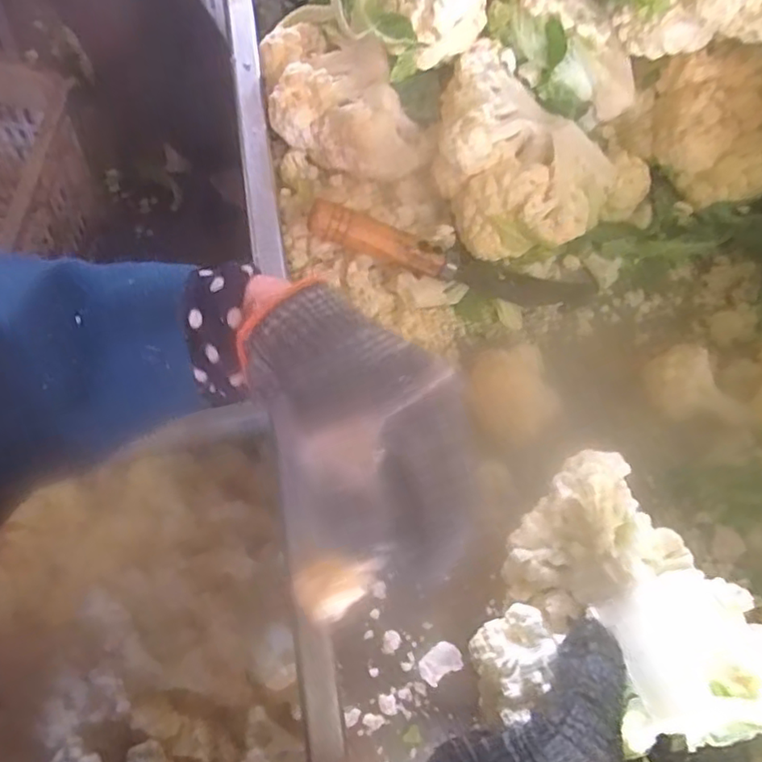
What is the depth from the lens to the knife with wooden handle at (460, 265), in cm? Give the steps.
Edges: (308, 219), (588, 300)
Actual size across the line of sight ≈ 20.7 cm
Size in the image = √((588 − 308)² + (300 − 219)²) = 291 px
Focal length ≈ 630 px
Distance = focal length × actual size / size in the image = 630 × 20.7 / 291 = 44.8 cm
